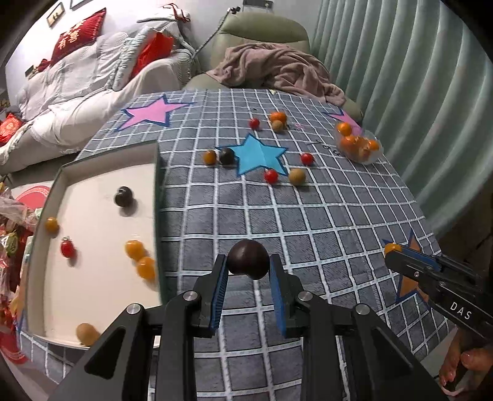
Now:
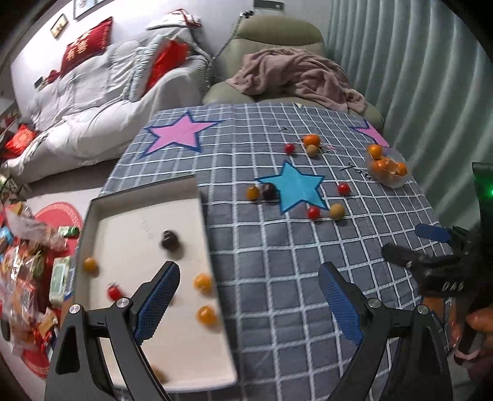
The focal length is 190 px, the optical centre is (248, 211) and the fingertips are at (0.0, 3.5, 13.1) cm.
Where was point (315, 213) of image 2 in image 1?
[273, 176]
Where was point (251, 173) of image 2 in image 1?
[213, 143]
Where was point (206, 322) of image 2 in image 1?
[145, 278]
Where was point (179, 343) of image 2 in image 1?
[118, 301]
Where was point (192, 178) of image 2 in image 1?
[152, 144]
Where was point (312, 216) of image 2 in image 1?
[270, 179]
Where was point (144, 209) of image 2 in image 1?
[106, 174]
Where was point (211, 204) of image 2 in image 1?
[169, 168]
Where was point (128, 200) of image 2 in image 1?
[92, 166]
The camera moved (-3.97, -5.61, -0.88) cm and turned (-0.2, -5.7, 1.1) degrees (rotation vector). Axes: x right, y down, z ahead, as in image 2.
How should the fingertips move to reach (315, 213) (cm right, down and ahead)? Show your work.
In image 1: (273, 176)
Lens distortion: small
Without the rotation = (273, 176) rotated by (0.2, 5.7, -1.1) degrees = (292, 174)
Disparity in y = 174 − 213 = -39 px
Pixels from centre = 174 − 211 = -37 px
Depth = (focal length × move down − pixels from centre × move ahead) ÷ disparity = (190 × (-5.61) − (-37) × (-0.88)) ÷ (-39) = (-1065.9 − 32.56) ÷ (-39) = -1098.46 ÷ (-39) = 28.2 cm
Right of the camera ≈ 10.3 cm
Down from the camera ≈ 0.3 cm
From the fingertips = (right, down, depth) − fingertips = (10.3, 0.3, 28.2) − (0.0, 3.5, 13.1) = (10.3, -3.2, 15.1) cm
Would closing now pinch that exact spot? no
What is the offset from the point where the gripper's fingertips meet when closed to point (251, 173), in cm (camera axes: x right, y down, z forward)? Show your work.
In image 1: (213, 143)
Lens distortion: too large to triangulate
Depth ≈ 34.3 cm
Right of the camera = (x − centre x) × depth ÷ focal length = (251 − 248) × 34.3 ÷ 190 = 0.5 cm
Down from the camera = (y − centre y) × depth ÷ focal length = (173 − 211) × 34.3 ÷ 190 = -6.9 cm
From the fingertips = (right, down, depth) − fingertips = (0.5, -6.9, 34.3) − (0.0, 3.5, 13.1) = (0.5, -10.4, 21.2) cm
Would closing now pinch that exact spot? no
